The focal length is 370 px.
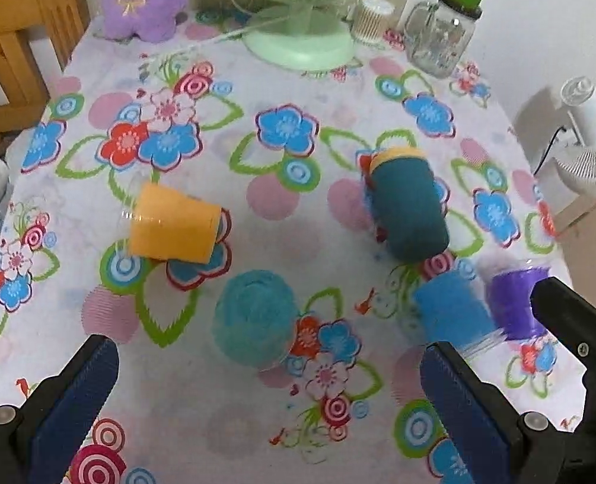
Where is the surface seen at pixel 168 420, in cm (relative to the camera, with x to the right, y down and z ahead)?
(-10.6, 15.2, 26.6)

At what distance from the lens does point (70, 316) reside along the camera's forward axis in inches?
11.19

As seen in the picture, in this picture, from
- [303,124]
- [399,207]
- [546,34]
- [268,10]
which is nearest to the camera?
[399,207]

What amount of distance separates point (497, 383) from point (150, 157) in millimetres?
455

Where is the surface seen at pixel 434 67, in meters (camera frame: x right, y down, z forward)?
(0.229, -0.280, 0.516)

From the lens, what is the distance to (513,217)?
0.433 metres

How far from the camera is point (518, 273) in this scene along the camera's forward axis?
0.323 m

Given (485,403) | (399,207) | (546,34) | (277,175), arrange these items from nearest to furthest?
(485,403)
(399,207)
(277,175)
(546,34)

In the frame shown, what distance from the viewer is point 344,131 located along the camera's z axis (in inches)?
17.17

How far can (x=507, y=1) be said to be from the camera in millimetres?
515

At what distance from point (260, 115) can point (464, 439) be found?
0.411 m

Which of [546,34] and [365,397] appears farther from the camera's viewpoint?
[546,34]

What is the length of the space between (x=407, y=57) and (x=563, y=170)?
0.500 metres

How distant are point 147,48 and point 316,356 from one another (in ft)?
1.566

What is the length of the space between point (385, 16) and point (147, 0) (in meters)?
0.363

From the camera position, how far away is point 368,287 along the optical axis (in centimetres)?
35.2

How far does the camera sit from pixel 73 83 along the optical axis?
0.402 m

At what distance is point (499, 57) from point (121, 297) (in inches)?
33.17

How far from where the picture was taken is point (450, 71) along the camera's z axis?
0.517 m

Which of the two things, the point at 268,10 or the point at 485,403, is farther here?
the point at 268,10

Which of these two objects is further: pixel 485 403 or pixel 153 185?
pixel 153 185

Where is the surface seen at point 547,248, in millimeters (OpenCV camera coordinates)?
(351, 11, 424)

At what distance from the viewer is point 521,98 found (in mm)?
759
